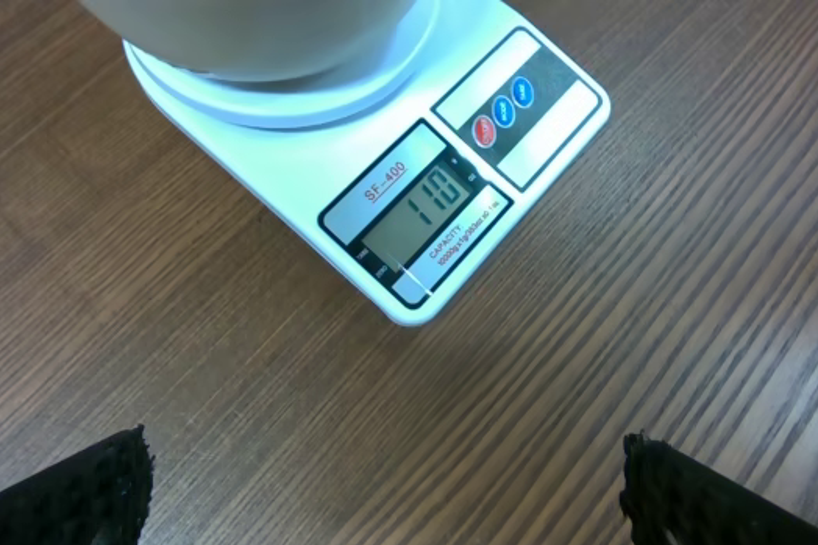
What's the gripper-frame vertical offset between the gripper's line and the display in cm?
up: 0.9 centimeters
Distance between end-effector fingertips and the scale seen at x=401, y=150?
[a] 28.8 centimeters
[b] 4.3 centimeters
[c] 15.2 centimeters
[d] 8.1 centimeters
[c]
Which direction, left or right, aligns the end effector with the display?
[a] right
[b] left
[a]
How far forward until the jaws are level with the display?
[a] 6.7 centimeters
[b] 13.8 centimeters
[c] 59.4 centimeters
[d] 28.6 centimeters
[b]
